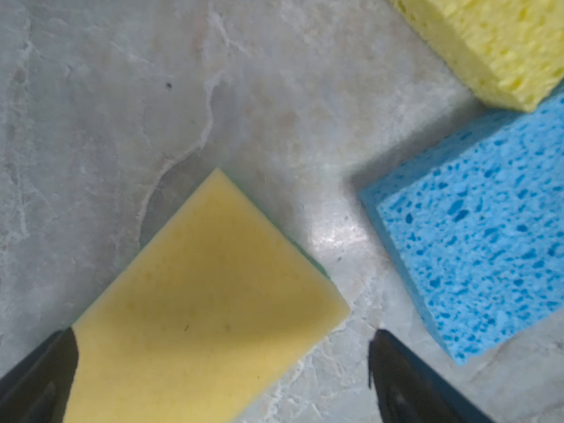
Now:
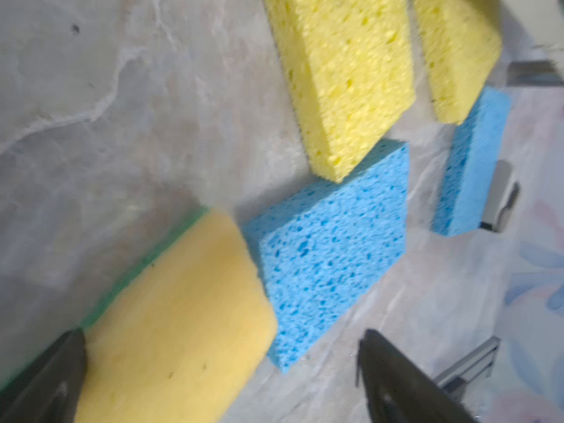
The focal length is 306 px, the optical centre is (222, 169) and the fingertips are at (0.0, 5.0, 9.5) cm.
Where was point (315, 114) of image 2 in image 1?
[453, 38]
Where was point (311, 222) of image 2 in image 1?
[463, 175]
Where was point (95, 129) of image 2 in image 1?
[205, 153]
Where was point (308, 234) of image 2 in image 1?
[463, 191]
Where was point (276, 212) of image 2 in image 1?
[407, 169]
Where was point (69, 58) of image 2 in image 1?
[171, 109]
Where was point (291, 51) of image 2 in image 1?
out of view
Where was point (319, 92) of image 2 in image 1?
[445, 11]
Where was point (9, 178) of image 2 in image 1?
[163, 206]
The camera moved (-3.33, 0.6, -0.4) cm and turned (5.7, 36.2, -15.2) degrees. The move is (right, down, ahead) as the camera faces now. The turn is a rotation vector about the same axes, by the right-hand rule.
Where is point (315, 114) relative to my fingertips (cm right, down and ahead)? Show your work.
In image 1: (453, 38)
Lens distortion: small
Corrected for the turn = (453, 38) rotated by (-5.7, -36.2, 15.2) degrees = (241, 124)
Parallax in x = 241 - 315 = -74 px
Pixels from centre = 241 - 222 = 19 px
Depth = (focal length * move right - pixels from centre * move ahead) / parallax = (306 * (-3.33) - 19 * (-0.4)) / (-74) = (-1018.98 - (-7.6)) / (-74) = -1011.38 / (-74) = 13.7 cm
Right of the camera ~ 4.2 cm
Down from the camera ~ -2.3 cm
Offset = (right, down, depth) - fingertips = (4.2, -2.3, 13.7) - (0.0, 5.0, 9.5) = (4.2, -7.3, 4.2) cm
If I closed now, would that point be between the fingertips? no
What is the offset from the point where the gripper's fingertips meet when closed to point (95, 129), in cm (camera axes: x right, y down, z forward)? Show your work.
In image 1: (205, 153)
Lens distortion: small
Corrected for the turn = (205, 153) rotated by (-5.7, -36.2, 15.2) degrees = (-24, 148)
Parallax in x = -24 - 95 = -119 px
Pixels from centre = -24 - 222 = -246 px
Depth = (focal length * move right - pixels from centre * move ahead) / parallax = (306 * (-3.33) - (-246) * (-0.4)) / (-119) = (-1018.98 - 98.4) / (-119) = -1117.38 / (-119) = 9.4 cm
Right of the camera = (x - centre x) * depth / focal length = (95 - 222) * 9.4 / 306 = -3.9 cm
Down from the camera = (y - centre y) * depth / focal length = (129 - 169) * 9.4 / 306 = -1.2 cm
Offset = (right, down, depth) - fingertips = (-3.9, -1.2, 9.4) - (0.0, 5.0, 9.5) = (-3.9, -6.2, -0.1) cm
If I closed now, would that point be between the fingertips? no
